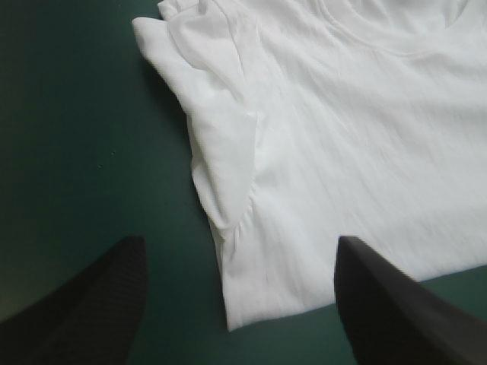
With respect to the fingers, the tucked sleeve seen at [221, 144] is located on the left.
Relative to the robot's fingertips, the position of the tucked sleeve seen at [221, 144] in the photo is higher.
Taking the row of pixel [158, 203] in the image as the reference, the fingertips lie below it.
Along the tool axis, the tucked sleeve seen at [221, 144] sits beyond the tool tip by 0.175 m.
